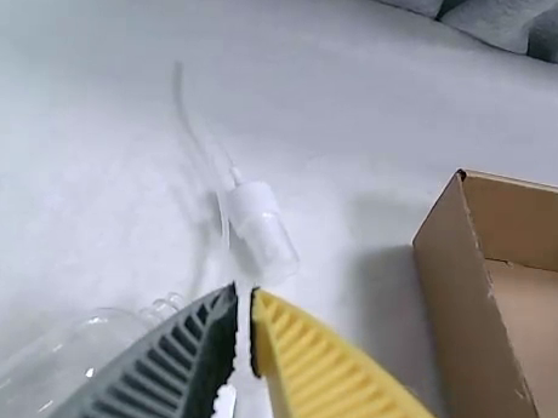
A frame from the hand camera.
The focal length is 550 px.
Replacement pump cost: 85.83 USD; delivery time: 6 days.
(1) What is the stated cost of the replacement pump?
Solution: The stated cost of the replacement pump is 85.83 USD.
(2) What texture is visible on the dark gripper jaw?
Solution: The dark gripper jaw has a series of parallel ridges.
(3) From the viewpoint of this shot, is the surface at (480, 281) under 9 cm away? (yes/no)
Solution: no
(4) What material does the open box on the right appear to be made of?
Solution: The box appears to be made of cardboard.
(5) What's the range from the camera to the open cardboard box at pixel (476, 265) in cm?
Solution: about 21.7 cm
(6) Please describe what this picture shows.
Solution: The picture shows a gripper with one dark jaw and one yellow jaw above a pale surface that holds a small white and translucent bottle with a thin tube, a clear rounded object and an open brown box.
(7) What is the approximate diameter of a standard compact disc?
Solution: A standard compact disc is approximately 12 centimetres in diameter.
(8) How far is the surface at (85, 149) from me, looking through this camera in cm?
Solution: about 27.5 cm
